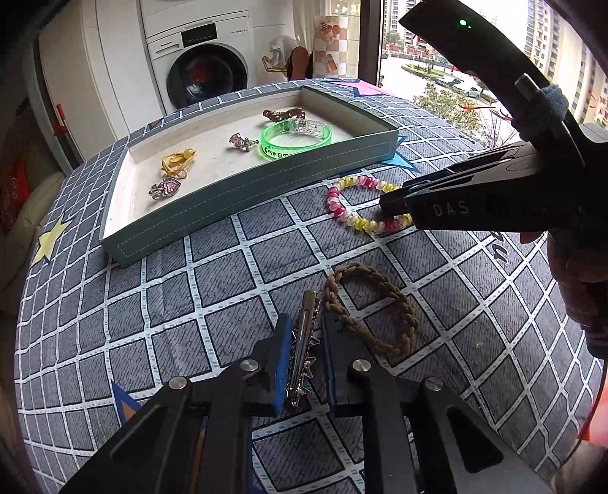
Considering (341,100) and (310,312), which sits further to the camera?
(341,100)

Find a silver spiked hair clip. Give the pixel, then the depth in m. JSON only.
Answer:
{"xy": [302, 342], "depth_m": 0.117}

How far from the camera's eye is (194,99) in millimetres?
997

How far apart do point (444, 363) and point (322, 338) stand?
80mm

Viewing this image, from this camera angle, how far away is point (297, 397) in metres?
0.104

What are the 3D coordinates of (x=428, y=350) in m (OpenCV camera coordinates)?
(0.071, 0.053, 0.117)

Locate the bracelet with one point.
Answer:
(361, 205)

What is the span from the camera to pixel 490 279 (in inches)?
5.50

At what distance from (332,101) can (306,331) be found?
0.295 meters

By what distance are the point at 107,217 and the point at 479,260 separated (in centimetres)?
31.6

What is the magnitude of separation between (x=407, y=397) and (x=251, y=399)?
51mm

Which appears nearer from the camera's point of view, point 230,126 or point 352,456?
point 352,456

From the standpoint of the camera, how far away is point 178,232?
16.5cm

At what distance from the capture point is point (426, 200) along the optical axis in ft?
0.286

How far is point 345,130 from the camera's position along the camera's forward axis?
258 millimetres

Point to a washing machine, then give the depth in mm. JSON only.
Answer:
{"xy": [205, 72], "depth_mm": 871}

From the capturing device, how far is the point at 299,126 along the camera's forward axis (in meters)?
0.244

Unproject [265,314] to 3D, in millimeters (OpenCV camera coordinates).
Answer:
(-25, 32, 134)

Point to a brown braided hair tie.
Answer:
(371, 307)

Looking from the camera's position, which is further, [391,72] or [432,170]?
[391,72]

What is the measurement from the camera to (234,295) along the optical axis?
142mm
